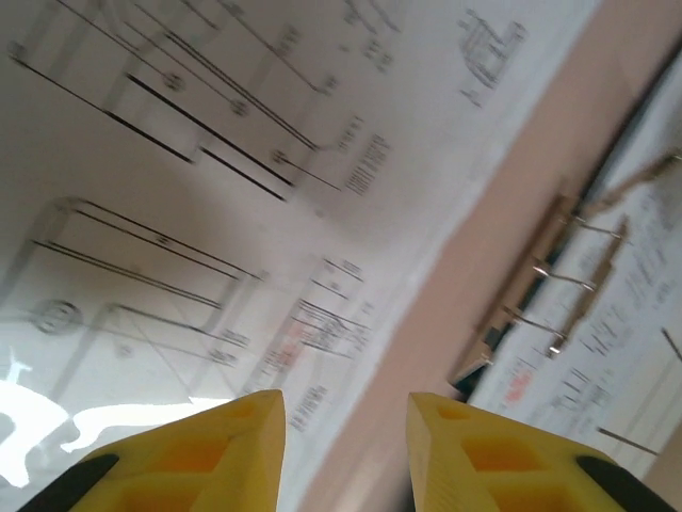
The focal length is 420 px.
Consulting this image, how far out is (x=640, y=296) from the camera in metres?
0.292

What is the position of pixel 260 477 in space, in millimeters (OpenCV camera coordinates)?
(-13, 36, 70)

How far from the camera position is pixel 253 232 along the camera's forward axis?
0.113 meters

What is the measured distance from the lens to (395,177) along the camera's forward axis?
13.2 centimetres

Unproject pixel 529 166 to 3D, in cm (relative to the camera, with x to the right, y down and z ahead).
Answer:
(7.6, -3.7, 16.8)

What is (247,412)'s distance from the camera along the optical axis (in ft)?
0.264

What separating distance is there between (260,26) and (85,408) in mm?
102

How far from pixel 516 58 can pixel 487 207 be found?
5.3 centimetres

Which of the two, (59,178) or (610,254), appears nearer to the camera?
(59,178)

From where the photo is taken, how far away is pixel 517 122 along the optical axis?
155 mm

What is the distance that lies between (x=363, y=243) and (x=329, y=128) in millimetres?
39

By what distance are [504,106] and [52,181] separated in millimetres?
138

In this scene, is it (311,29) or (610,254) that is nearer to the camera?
(311,29)

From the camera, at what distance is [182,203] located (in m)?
0.100

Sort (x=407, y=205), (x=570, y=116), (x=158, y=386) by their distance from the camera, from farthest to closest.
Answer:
1. (x=570, y=116)
2. (x=407, y=205)
3. (x=158, y=386)

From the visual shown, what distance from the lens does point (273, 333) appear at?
0.420ft

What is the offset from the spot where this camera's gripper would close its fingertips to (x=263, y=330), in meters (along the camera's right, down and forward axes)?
(-0.024, -0.013, 0.032)

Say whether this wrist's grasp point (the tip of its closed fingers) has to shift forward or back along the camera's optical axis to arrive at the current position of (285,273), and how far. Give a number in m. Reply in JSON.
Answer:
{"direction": "forward", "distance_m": 0.029}

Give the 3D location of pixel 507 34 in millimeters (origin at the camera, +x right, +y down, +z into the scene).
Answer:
(55, -73, 137)

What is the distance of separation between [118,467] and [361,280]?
9.2 centimetres

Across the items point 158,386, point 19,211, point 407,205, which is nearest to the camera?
point 19,211

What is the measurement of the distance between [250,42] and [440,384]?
0.513ft

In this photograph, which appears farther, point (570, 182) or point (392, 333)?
point (570, 182)

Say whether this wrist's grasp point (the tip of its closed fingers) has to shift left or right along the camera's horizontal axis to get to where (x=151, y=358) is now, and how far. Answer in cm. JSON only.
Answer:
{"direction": "left", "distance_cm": 5.0}

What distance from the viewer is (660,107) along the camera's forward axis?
210 millimetres

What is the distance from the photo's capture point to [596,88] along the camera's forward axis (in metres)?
0.174

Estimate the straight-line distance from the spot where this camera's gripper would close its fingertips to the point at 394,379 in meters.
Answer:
0.080
